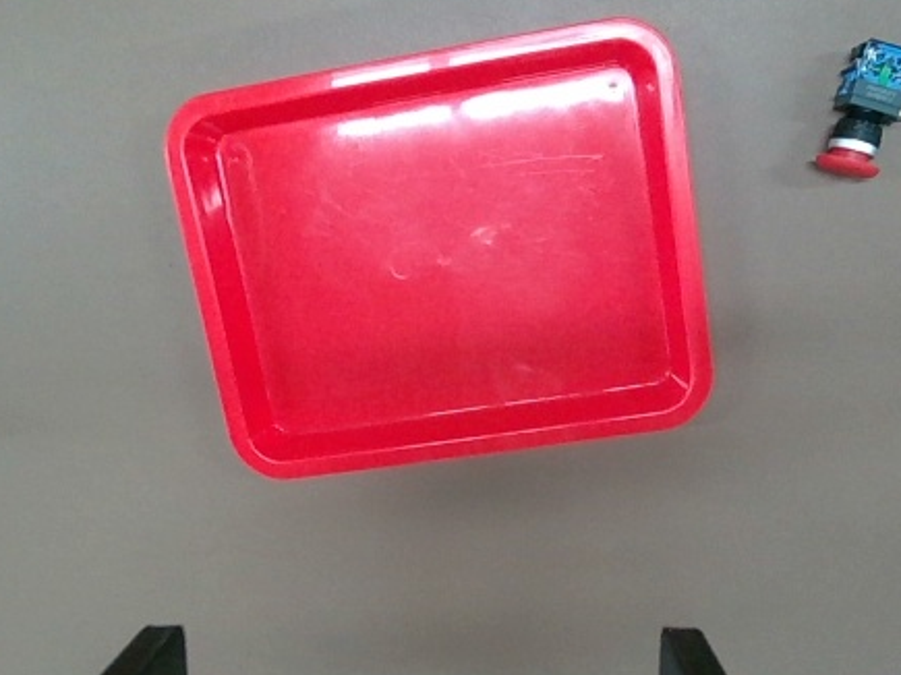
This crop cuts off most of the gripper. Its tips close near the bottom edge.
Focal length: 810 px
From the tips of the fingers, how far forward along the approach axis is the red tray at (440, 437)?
about 389 millimetres

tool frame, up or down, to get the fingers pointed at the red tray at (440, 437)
down

